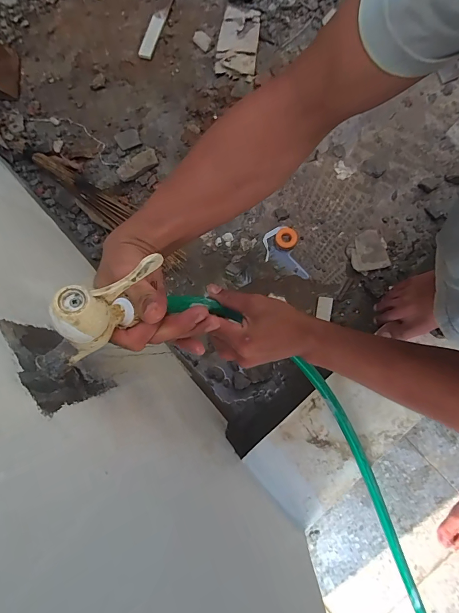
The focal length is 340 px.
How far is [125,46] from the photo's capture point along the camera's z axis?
2.932 feet

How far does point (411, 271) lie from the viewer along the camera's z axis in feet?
2.655

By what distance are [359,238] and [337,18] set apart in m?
0.570

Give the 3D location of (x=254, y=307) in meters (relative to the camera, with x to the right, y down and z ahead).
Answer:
(0.030, 0.002, 0.397)

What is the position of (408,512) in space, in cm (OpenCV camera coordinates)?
(41.1, 47.2, 78.4)

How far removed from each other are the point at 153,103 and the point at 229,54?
9.16 inches

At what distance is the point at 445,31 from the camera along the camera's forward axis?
0.779ft

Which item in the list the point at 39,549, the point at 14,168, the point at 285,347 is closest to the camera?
the point at 285,347

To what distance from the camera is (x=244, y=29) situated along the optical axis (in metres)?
0.917

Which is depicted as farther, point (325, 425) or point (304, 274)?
point (304, 274)

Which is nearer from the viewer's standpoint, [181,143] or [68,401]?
[68,401]

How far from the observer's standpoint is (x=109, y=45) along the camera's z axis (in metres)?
0.900

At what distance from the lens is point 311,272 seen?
833mm

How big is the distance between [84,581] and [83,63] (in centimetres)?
110.8

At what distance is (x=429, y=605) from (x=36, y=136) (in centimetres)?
145.9

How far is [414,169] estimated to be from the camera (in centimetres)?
85.3

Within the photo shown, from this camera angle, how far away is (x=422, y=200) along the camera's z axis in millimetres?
836

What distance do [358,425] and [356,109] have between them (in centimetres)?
47.3

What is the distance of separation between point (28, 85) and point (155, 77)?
33.3 cm

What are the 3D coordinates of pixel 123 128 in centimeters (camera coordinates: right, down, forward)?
(-27.0, -45.6, 87.4)

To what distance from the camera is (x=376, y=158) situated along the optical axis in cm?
86.7

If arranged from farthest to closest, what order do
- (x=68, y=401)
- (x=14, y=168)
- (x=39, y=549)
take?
(x=14, y=168) > (x=39, y=549) > (x=68, y=401)

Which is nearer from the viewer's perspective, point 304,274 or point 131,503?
point 131,503
